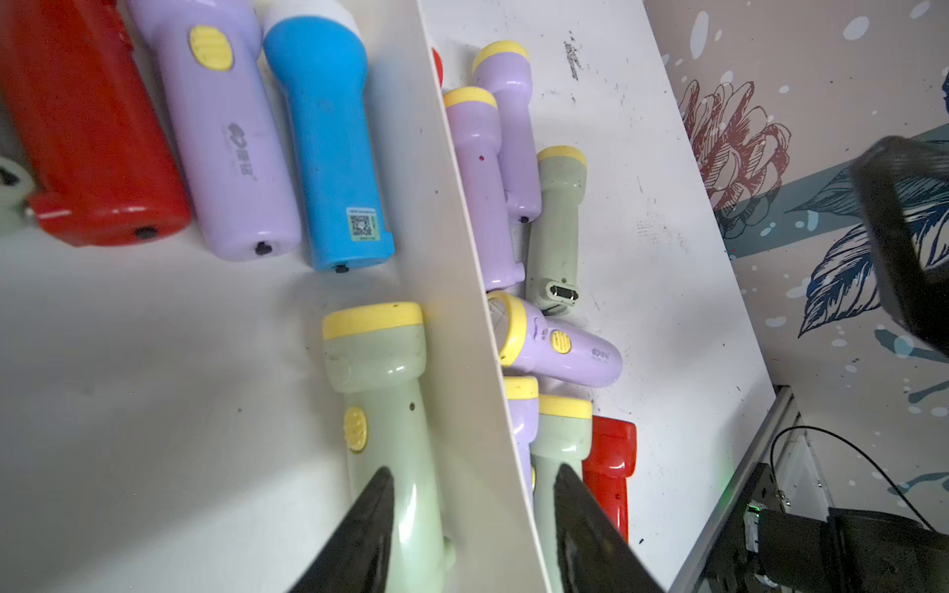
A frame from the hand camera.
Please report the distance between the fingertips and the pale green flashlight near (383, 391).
around 6.0 centimetres
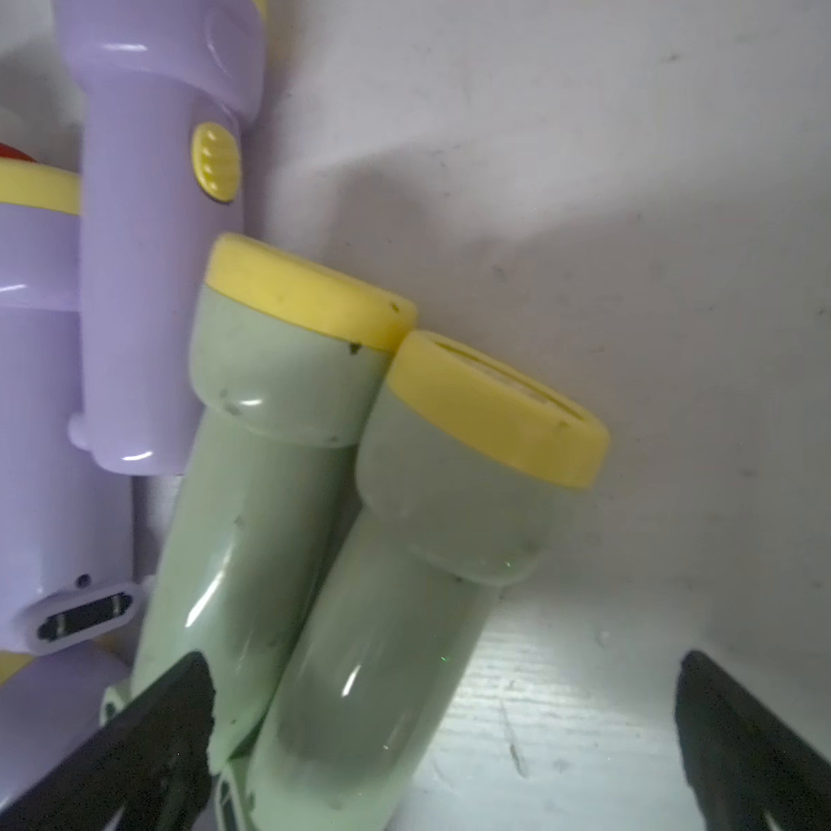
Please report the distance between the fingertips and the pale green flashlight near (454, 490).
around 4.2 centimetres
